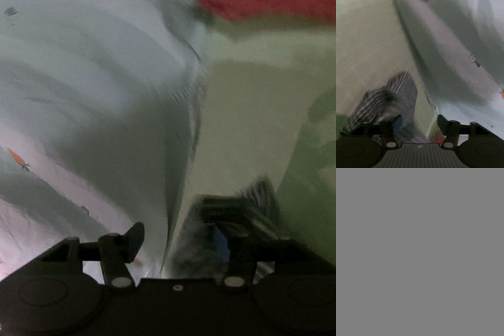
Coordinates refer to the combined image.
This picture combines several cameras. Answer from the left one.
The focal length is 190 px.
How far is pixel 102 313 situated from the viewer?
0.135 feet

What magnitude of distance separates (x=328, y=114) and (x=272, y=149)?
0.09m

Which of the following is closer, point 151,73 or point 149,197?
point 151,73

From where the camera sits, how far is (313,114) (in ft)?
0.48

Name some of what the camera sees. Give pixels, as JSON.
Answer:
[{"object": "red cloth", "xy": [291, 10]}]

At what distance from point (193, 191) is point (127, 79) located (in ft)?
0.85

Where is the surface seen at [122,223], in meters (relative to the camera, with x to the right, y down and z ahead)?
(-0.109, 0.132, 0.444)

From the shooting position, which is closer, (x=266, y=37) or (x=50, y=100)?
(x=266, y=37)

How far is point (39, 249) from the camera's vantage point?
0.42m

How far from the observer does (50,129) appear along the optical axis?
0.935ft

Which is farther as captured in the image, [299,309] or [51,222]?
[51,222]

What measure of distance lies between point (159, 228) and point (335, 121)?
0.48 m

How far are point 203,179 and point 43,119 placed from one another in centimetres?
31.2

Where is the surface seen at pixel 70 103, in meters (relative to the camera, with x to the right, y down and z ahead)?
(-0.163, -0.109, 0.282)

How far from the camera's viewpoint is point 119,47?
26.9 centimetres

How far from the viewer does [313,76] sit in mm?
138

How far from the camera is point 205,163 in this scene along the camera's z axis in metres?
0.36

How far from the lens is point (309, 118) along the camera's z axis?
0.497 feet
